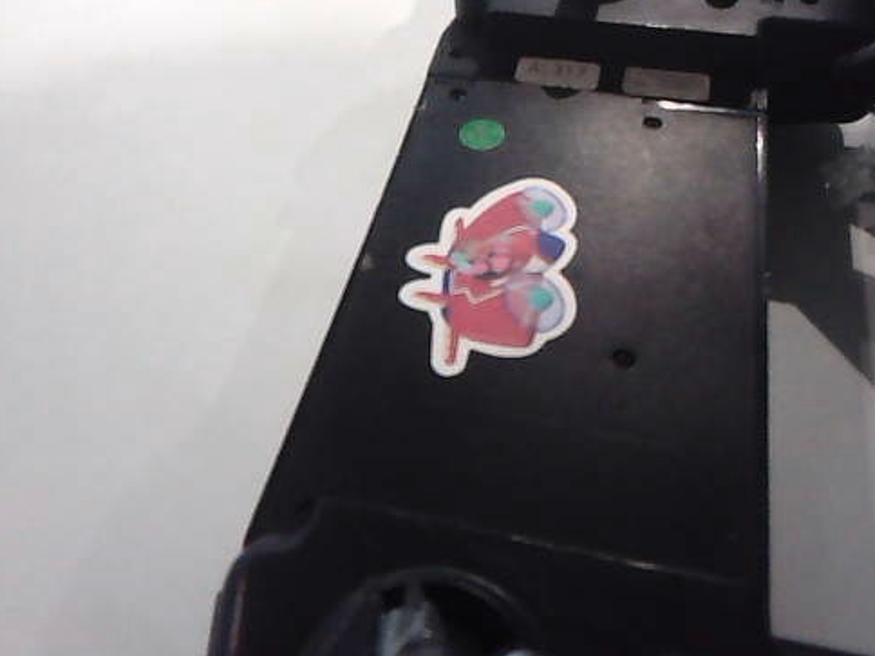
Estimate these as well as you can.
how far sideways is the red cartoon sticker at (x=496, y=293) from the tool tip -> right 14 mm
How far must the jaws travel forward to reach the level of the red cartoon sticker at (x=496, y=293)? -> 76 mm
